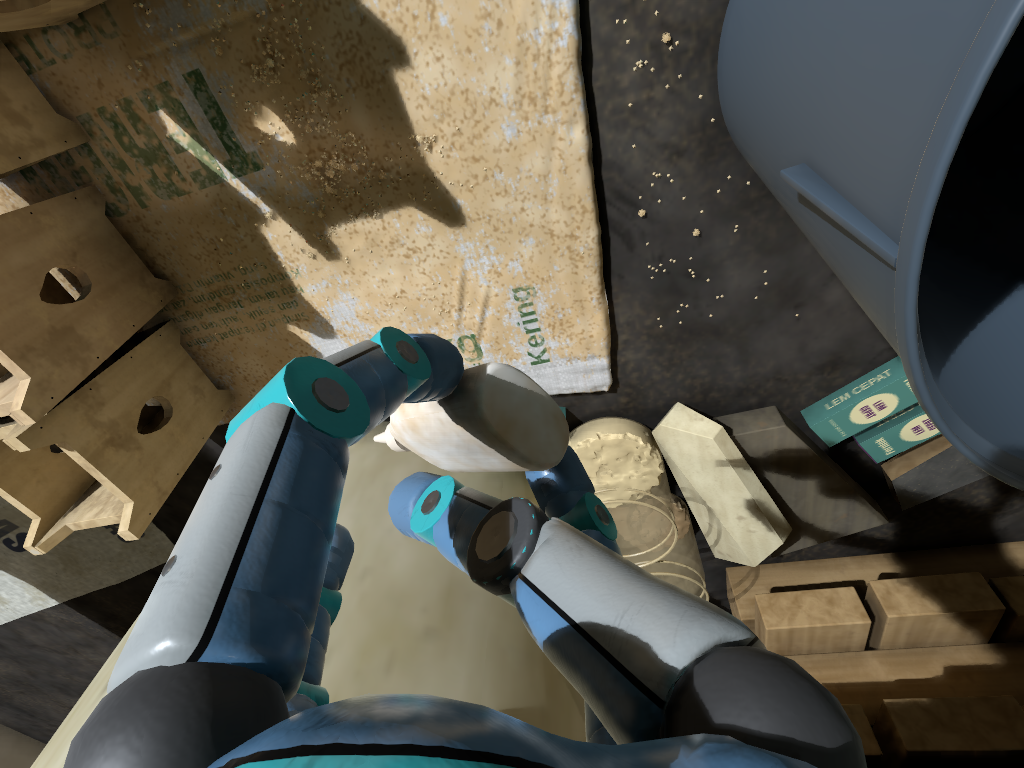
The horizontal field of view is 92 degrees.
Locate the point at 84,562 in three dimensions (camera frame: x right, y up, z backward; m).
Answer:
(-0.642, -0.268, -0.748)

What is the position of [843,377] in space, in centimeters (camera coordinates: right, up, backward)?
(30.4, 0.6, -45.6)

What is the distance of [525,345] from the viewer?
0.446 meters

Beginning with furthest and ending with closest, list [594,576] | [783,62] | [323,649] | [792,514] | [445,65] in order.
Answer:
[792,514] > [445,65] > [783,62] > [323,649] > [594,576]

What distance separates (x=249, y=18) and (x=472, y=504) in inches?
14.58

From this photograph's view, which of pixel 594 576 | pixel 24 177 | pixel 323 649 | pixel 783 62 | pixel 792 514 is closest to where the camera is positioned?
pixel 594 576

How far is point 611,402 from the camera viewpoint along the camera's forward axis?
49.4 cm

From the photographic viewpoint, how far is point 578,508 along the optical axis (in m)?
0.124

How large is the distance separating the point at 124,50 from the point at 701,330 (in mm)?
468

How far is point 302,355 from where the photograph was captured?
47.1 cm

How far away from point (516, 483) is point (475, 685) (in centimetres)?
19.3

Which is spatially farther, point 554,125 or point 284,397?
point 554,125

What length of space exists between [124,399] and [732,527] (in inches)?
22.08

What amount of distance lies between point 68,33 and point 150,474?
312 mm

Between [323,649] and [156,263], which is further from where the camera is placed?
[156,263]

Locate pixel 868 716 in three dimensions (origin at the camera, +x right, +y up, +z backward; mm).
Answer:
(351, -328, -491)

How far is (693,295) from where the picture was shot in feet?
1.370

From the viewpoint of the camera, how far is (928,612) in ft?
1.595

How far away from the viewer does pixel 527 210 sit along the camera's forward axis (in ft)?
1.223

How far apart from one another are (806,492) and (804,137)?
0.428 m

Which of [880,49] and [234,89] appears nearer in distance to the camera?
[880,49]

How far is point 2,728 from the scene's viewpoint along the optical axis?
50.30 inches

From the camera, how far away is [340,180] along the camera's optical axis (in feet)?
1.209
